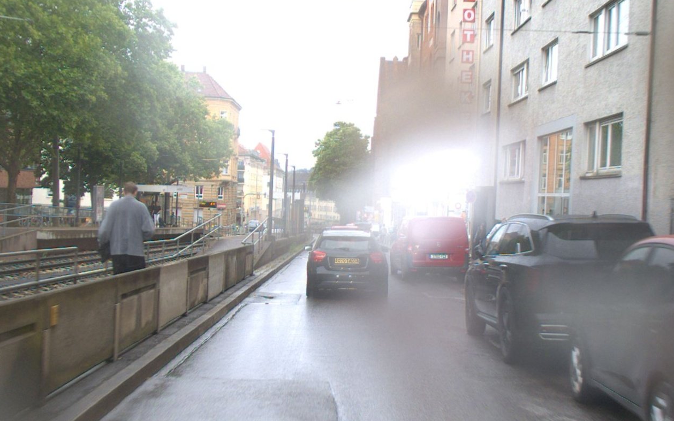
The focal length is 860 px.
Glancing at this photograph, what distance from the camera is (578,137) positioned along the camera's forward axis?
23611 millimetres

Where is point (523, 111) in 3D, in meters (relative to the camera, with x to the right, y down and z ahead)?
(6.66, -3.39, 30.90)

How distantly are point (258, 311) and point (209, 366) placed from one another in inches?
225

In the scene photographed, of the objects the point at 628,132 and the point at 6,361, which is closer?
the point at 6,361

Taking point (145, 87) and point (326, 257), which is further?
point (145, 87)

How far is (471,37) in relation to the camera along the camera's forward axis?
38686 millimetres

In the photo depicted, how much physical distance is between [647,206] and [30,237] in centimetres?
2289

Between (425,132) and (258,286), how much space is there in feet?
150

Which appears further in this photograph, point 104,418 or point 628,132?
point 628,132

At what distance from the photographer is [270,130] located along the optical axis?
109 feet

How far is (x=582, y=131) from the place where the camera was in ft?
76.4

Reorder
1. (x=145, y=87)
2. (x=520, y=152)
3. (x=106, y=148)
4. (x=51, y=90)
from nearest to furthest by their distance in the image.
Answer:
(x=520, y=152), (x=51, y=90), (x=145, y=87), (x=106, y=148)

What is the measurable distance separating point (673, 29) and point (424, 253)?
30.7ft

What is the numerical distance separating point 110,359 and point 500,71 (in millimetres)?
29066

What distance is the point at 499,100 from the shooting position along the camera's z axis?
35.1 meters

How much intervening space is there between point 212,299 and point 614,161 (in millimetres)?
11418

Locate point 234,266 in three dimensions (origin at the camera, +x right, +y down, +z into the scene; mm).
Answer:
(-2175, 1132, 18435)

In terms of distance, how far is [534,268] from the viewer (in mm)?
9260

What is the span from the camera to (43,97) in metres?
44.6

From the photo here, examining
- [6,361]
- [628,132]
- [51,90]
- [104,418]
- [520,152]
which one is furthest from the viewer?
[51,90]

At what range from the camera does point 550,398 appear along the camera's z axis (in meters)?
8.91

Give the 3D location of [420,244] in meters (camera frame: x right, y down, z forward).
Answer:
(2.36, 0.93, 24.44)

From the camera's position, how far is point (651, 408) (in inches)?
201
